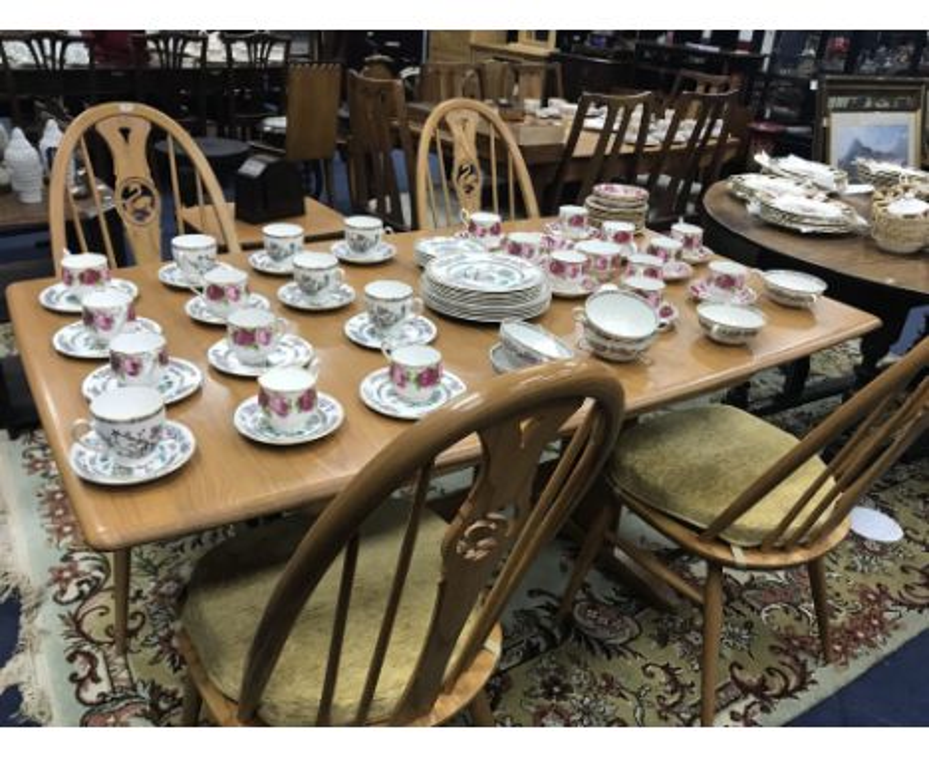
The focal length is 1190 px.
Of the two, the white china bowl on table located at [729, 322] and the floral patterned teacup located at [124, 424], which one is farther back? Format: JSON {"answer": "white china bowl on table"}
Of the two, the cup and saucer set located at [128, 438] and the surface at [20, 587], which one is farther back? Format: JSON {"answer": "surface at [20, 587]"}
Report the depth value at the light wood table top located at [360, 436]. [m] Format: JSON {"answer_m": 1.57}
The saucer located at [141, 469] — depth, in m? Format: JSON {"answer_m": 1.46}
Can you tell how far the beige seat cushion located at [308, 642] is from the camera, in m? Format: JSON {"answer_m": 1.57}
am i right that the surface at [66, 620] is further from camera than the surface at [191, 471]
Format: JSON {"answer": true}
